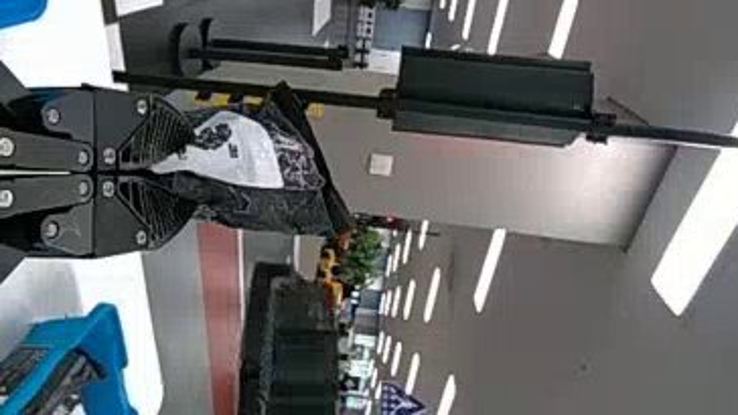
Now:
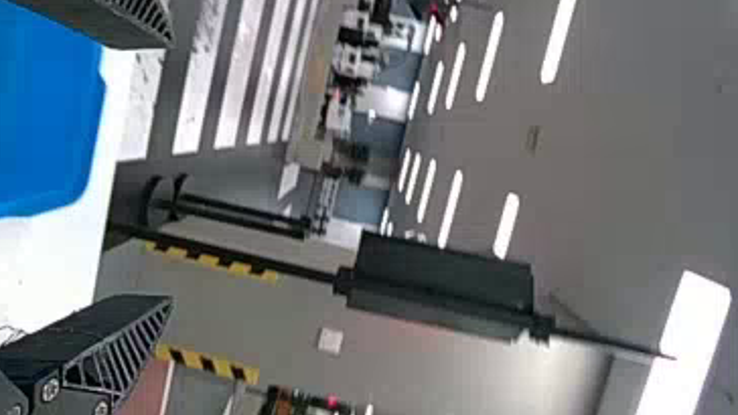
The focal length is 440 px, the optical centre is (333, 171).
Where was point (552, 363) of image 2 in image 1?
[608, 162]
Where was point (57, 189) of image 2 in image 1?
[12, 1]
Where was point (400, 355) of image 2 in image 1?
[451, 171]
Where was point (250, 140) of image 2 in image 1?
out of view
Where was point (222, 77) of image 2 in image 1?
out of view
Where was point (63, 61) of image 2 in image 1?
out of view
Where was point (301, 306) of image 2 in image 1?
[348, 136]
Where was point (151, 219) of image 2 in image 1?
[185, 70]
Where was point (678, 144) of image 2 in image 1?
out of view
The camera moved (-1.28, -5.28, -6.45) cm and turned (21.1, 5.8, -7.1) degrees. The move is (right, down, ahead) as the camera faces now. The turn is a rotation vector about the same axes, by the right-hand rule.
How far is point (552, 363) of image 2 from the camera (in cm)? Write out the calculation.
In image 1: (608, 162)
Lens distortion: small
With the camera's turn undone = (608, 162) rotated by (-21.1, -5.8, 7.1) degrees = (556, 359)
Shift in x = 556 - 552 = 4 px, too small to triangulate
Estimated depth ≈ 240.0 cm
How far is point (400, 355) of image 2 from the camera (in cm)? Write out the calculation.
In image 1: (451, 171)
Lens distortion: small
With the camera's turn undone = (451, 171) rotated by (-21.1, -5.8, 7.1) degrees = (400, 352)
Shift in y = 352 - 355 = -3 px, too small to triangulate
Estimated depth ≈ 244.3 cm
